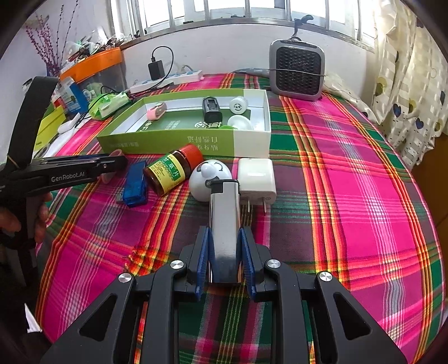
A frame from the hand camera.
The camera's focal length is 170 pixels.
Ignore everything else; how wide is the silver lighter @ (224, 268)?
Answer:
1.8 centimeters
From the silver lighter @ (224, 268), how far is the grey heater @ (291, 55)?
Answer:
36.1 centimeters
